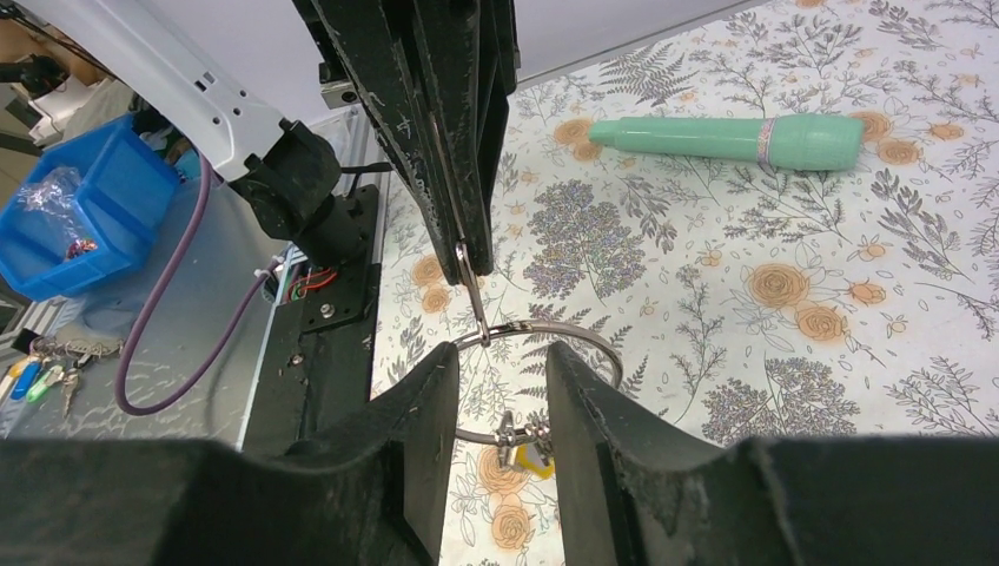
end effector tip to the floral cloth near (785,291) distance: 29.8 cm
